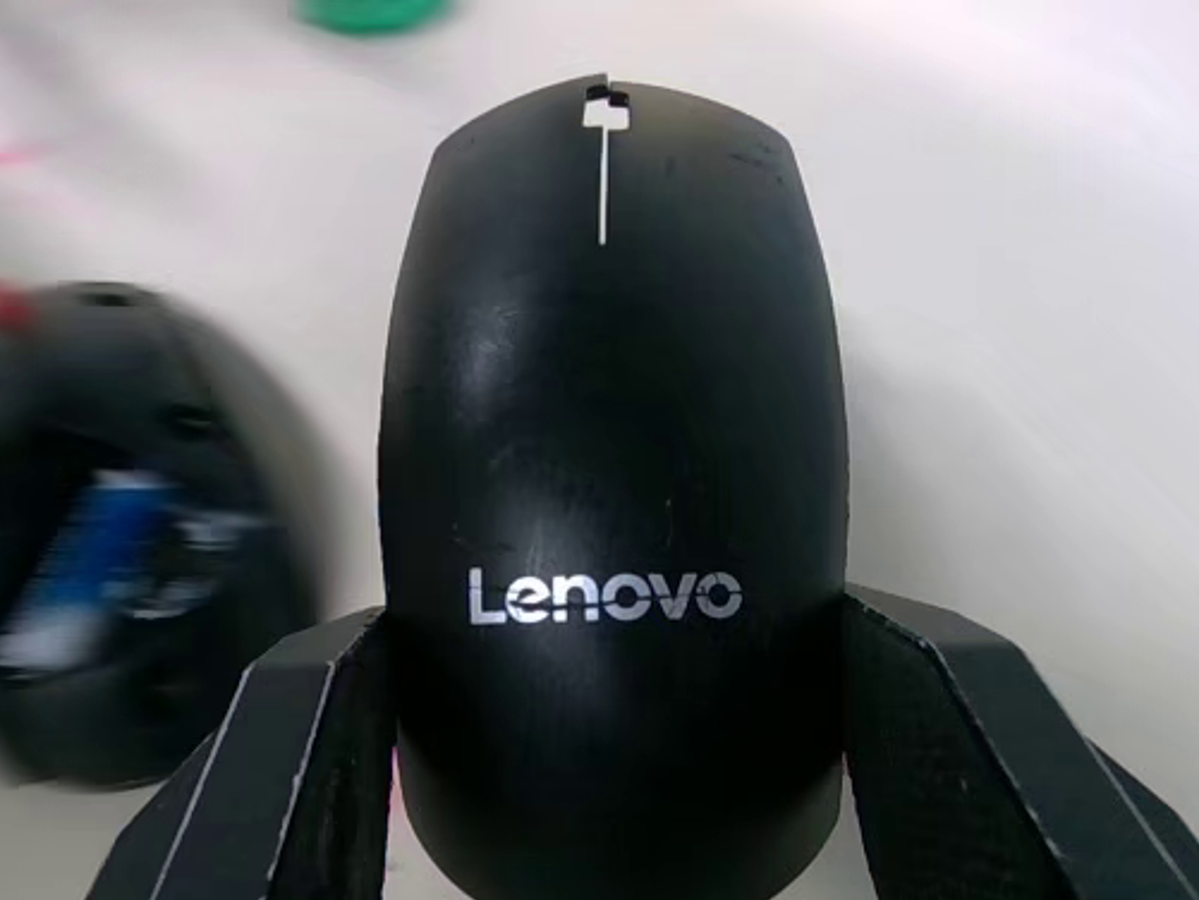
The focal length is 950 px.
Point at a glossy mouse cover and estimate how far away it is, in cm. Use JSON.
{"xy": [616, 429], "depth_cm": 8.8}
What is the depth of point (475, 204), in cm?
10.5
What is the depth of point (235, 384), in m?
0.190
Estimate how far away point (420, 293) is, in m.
0.104
